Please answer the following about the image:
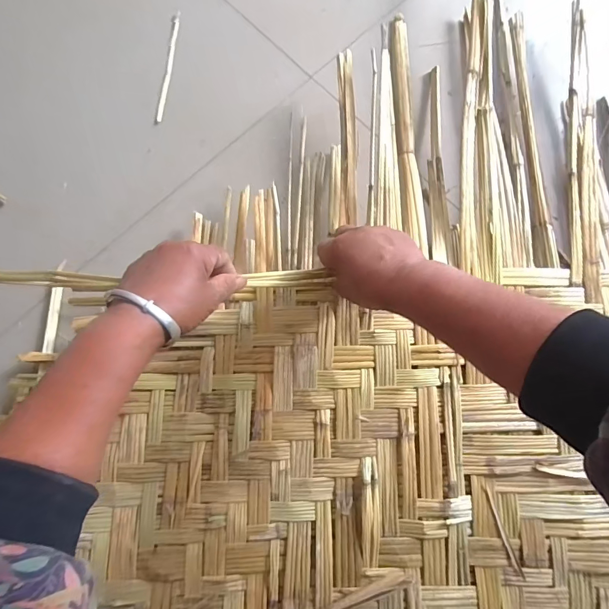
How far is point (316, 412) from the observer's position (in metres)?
0.429

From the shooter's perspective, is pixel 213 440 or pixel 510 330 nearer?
pixel 510 330

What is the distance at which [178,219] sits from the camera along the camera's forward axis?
0.506m

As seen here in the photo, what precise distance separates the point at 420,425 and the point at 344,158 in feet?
1.047

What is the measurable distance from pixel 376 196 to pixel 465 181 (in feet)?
0.369

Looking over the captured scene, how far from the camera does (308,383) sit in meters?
0.433

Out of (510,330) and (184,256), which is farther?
(184,256)

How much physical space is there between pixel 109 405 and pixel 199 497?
214 mm

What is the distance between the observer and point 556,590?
0.403 meters

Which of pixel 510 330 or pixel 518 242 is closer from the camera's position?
pixel 510 330

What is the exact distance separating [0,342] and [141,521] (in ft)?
0.925

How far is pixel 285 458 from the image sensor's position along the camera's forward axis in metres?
0.424

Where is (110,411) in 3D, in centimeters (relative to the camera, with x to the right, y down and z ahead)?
(-13.2, 7.3, 26.3)

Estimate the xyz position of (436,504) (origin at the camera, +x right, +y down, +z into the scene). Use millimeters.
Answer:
(140, 213, 411)

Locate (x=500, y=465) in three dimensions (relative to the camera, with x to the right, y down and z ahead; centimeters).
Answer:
(21.2, 17.5, 41.9)

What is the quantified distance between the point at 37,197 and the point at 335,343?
17.25 inches

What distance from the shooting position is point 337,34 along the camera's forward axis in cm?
55.1

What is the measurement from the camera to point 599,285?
45.4 centimetres

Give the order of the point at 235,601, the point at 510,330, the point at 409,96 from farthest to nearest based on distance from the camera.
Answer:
the point at 409,96, the point at 235,601, the point at 510,330

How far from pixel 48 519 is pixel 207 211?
372 millimetres

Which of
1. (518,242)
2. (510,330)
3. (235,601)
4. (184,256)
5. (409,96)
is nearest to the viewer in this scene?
(510,330)

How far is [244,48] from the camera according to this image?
1.817 feet

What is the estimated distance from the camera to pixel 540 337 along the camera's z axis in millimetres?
231
